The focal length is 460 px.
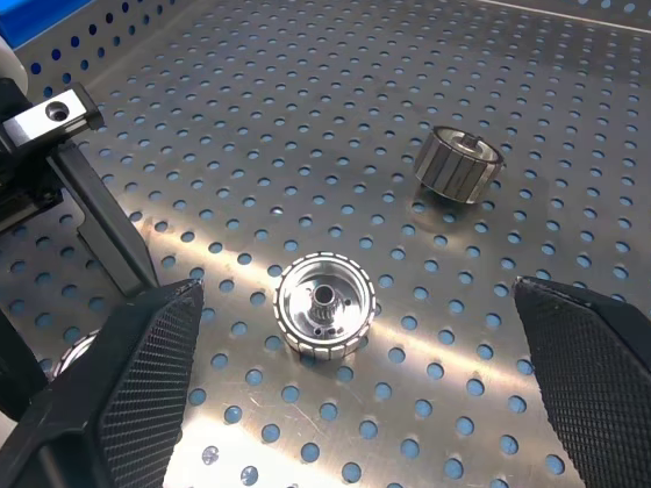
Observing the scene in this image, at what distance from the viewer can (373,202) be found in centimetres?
28.0

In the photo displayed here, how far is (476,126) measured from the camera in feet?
1.071

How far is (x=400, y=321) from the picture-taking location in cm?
23.4

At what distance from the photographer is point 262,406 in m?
0.208

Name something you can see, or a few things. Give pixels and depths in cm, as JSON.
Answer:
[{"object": "steel tray", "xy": [429, 34], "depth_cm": 39.8}]

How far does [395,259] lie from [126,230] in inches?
5.76

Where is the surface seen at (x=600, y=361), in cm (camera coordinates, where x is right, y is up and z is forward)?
(4.5, -1.9, 7.8)

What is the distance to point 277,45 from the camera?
0.381 m

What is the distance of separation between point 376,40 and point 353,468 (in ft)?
1.095

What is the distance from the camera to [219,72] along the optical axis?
35.9 cm

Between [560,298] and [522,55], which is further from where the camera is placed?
[522,55]

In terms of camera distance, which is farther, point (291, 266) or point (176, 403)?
point (291, 266)

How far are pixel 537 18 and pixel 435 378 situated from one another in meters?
0.358

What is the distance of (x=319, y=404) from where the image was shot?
0.684 ft

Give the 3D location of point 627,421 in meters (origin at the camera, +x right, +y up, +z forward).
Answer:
(0.045, -0.027, 0.071)

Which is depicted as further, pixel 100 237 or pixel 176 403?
pixel 100 237

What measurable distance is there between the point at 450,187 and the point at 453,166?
13 mm

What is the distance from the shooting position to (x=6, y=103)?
133 millimetres
